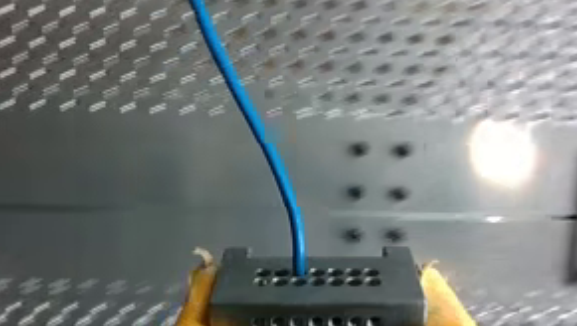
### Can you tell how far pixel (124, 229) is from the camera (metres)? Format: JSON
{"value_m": 0.422}

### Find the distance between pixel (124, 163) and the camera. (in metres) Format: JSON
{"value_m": 0.418}

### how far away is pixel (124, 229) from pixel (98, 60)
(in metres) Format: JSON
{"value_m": 0.116}

